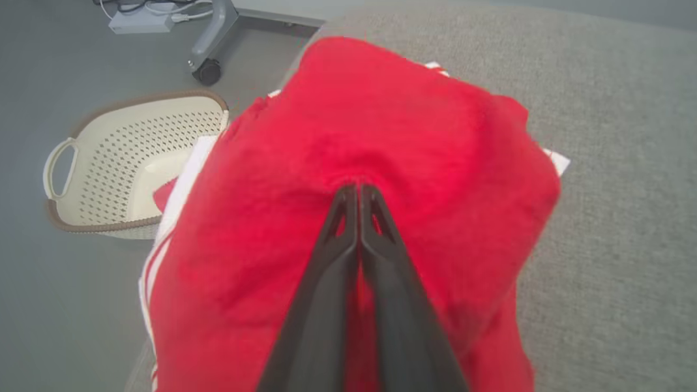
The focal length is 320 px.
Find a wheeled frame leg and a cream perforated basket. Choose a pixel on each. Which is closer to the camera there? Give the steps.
Wheeled frame leg: at (208, 40), depth: about 73.7 cm
Cream perforated basket: at (123, 164), depth: about 62.9 cm
Depths: 62.9 < 73.7
Answer: cream perforated basket
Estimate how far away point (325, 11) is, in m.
0.68
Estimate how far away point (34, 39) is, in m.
0.94
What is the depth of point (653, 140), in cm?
18.4
